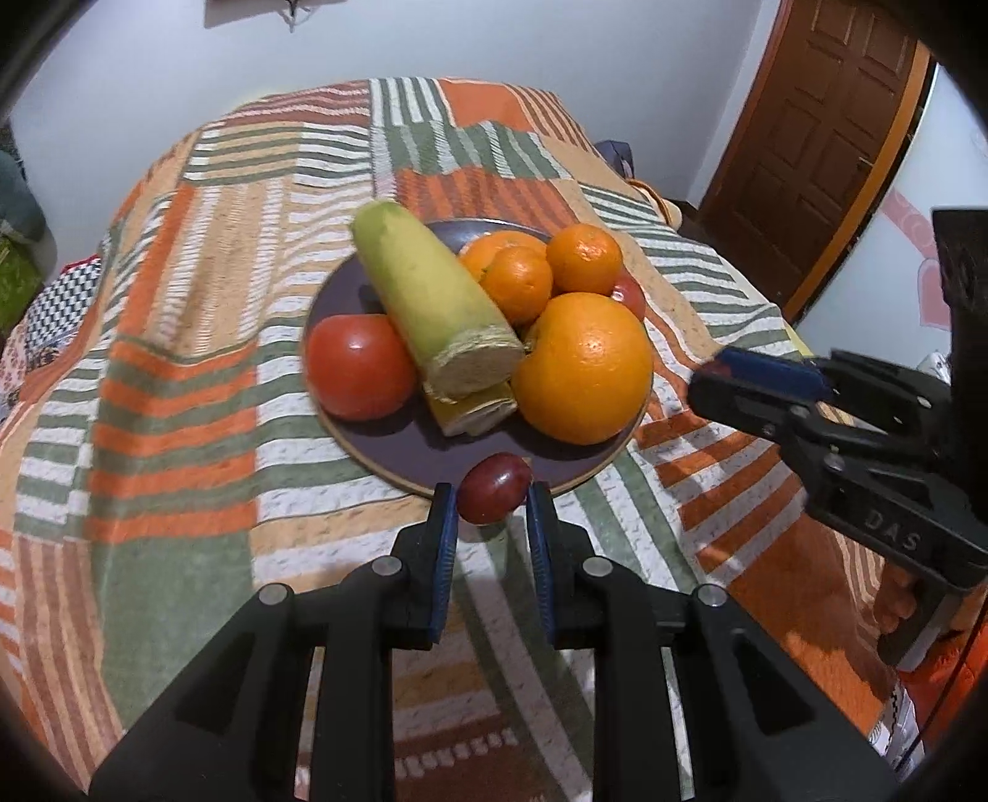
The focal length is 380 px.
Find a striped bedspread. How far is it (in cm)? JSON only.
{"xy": [186, 371], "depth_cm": 17.3}
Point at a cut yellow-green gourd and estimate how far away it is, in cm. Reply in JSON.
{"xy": [427, 297], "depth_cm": 13.0}
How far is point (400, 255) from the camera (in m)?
0.143
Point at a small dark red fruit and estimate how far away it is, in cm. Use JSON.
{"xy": [498, 485], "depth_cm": 11.6}
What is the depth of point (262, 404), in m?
0.164
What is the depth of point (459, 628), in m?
0.125
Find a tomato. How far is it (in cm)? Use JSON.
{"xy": [359, 367], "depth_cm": 14.1}
